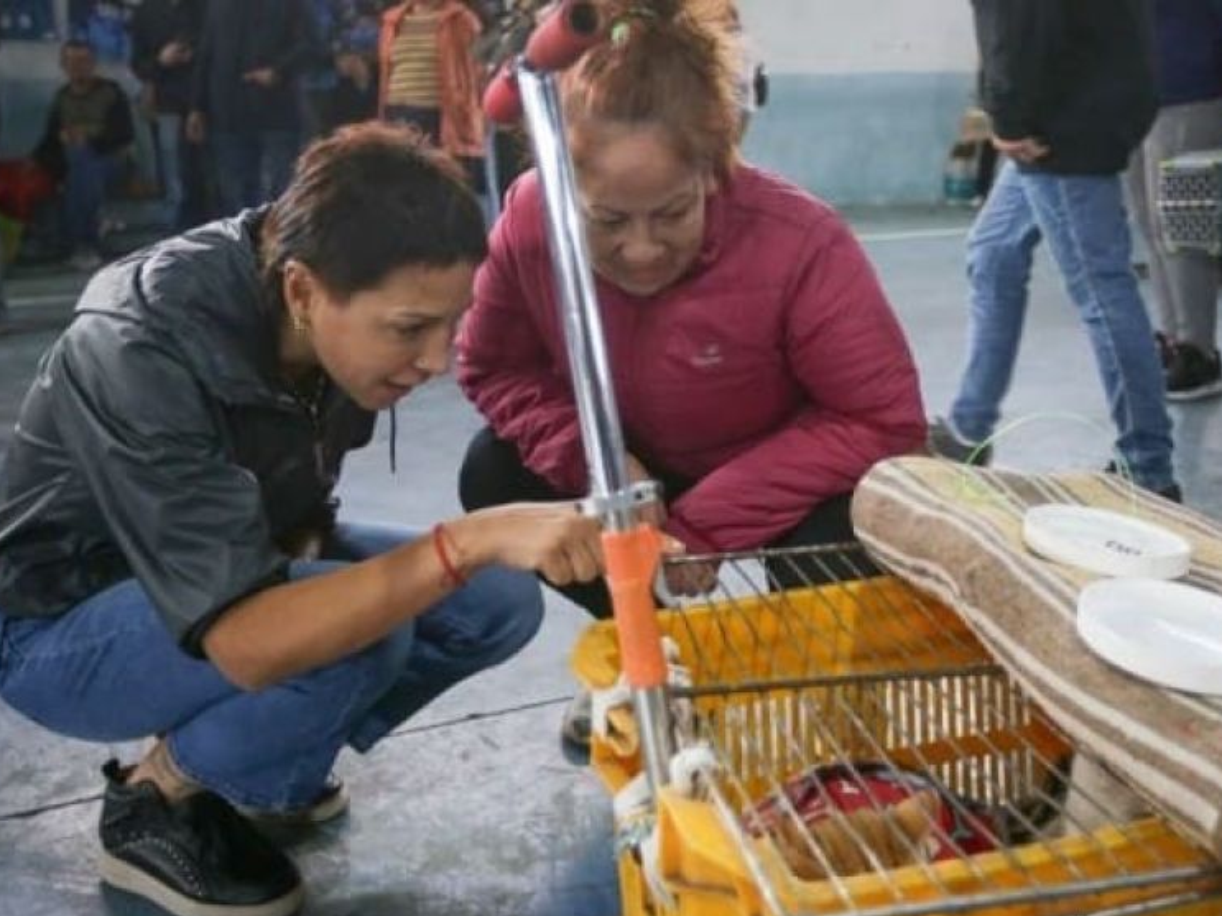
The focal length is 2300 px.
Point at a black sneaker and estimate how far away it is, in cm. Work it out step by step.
Position in the image: (193, 855)
Edges: (102, 813), (298, 906)
Size in the image = √((298 - 102)² + (906 - 813)²) = 217 px
Real size ≈ 26.3 cm
Depth = focal length × real size / size in the image = 2300 × 26.3 / 217 = 278.8 cm
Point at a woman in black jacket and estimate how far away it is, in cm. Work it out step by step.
Position in the image: (244, 527)
Edges: (152, 895), (362, 125)
Size in the image = √((362 - 152)² + (895 - 125)²) = 798 px
Real size ≈ 87.8 cm
Depth = focal length × real size / size in the image = 2300 × 87.8 / 798 = 253.1 cm
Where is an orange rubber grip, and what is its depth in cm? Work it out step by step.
Position in the image: (635, 602)
Edges: (627, 530), (645, 688)
Size in the image = √((645 - 627)² + (688 - 530)²) = 159 px
Real size ≈ 13.8 cm
Depth = focal length × real size / size in the image = 2300 × 13.8 / 159 = 199.6 cm
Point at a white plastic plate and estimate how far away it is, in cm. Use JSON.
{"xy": [1175, 637], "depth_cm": 199.2}
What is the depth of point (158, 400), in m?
2.43
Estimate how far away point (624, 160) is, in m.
2.60
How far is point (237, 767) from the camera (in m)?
2.68
